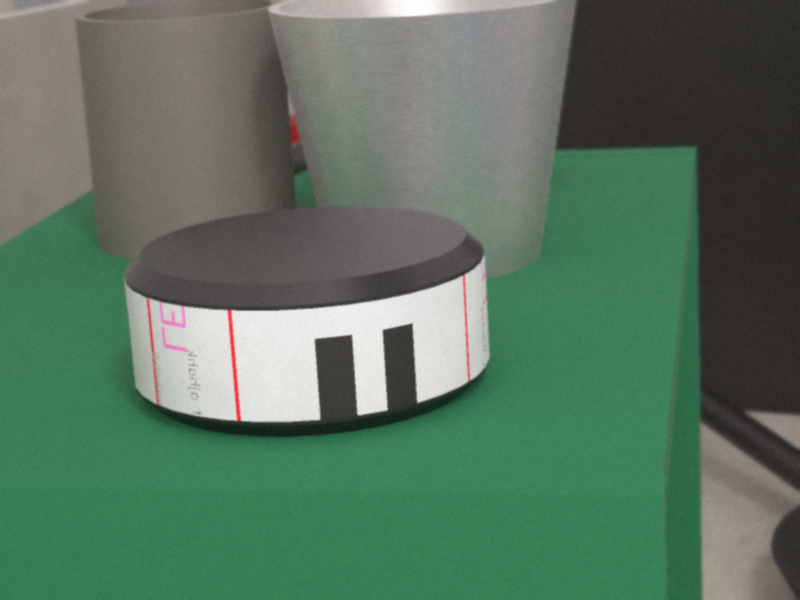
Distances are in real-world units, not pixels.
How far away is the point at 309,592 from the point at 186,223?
21.6 centimetres

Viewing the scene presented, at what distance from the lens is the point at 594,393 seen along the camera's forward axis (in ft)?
1.327

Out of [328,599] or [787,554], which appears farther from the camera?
[787,554]

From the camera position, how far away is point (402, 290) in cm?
38.2

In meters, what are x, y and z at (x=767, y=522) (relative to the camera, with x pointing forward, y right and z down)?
(1.104, 0.231, 0.140)

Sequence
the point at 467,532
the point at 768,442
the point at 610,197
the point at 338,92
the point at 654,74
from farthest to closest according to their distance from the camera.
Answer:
1. the point at 654,74
2. the point at 768,442
3. the point at 610,197
4. the point at 338,92
5. the point at 467,532

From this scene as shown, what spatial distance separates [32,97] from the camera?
4.410ft

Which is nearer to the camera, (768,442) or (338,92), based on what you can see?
(338,92)

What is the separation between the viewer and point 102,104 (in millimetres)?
552

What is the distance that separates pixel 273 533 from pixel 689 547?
0.394 metres

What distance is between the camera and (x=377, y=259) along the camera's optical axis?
1.293 ft

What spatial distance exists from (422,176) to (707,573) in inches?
23.69

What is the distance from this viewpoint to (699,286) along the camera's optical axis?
1297 millimetres

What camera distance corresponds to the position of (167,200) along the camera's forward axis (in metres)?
0.551

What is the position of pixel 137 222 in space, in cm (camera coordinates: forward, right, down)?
(55.6, -8.3, -2.4)

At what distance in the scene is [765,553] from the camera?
3.472 ft

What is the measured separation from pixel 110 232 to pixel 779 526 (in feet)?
1.767
